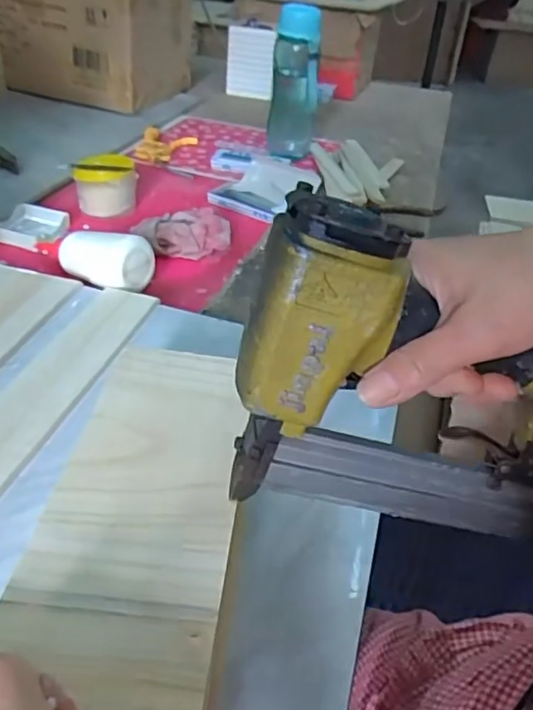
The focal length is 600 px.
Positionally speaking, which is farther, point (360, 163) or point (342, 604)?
point (360, 163)

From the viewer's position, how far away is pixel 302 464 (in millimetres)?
322

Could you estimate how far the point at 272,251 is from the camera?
26.3 centimetres

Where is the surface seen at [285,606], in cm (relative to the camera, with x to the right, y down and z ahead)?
(1.1, 14.5, 35.9)

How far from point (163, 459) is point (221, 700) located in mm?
126

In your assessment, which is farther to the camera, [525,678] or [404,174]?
[404,174]

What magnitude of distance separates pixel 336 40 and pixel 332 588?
1.246 meters

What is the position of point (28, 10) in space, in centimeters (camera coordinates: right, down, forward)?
(-43.7, -63.3, 104.5)

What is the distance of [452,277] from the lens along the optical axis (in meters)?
0.273

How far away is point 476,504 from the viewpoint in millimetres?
348

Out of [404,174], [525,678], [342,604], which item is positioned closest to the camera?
[525,678]

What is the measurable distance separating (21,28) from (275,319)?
43.85 inches

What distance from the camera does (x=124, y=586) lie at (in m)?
0.295

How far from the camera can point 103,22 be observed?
3.288ft

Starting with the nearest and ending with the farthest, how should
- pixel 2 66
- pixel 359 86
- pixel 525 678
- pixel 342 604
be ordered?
pixel 525 678
pixel 342 604
pixel 2 66
pixel 359 86

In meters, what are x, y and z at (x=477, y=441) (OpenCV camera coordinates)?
(0.118, 0.048, 0.340)

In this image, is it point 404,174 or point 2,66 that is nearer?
point 404,174

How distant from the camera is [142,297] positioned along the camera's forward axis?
1.939 feet

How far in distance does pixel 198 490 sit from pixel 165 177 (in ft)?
2.198

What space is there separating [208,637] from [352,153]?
36.79 inches

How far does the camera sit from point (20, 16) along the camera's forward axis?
1.057m

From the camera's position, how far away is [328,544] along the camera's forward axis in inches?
15.80

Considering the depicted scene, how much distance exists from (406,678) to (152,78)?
1151 millimetres
